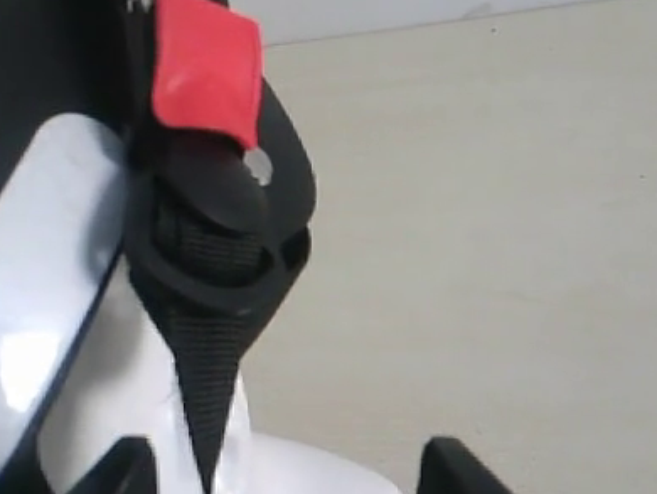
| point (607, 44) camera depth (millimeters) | 586 |
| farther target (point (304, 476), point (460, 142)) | point (460, 142) |
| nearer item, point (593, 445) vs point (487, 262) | point (593, 445) |
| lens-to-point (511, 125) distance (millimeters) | 571 |
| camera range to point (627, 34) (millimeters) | 586 |
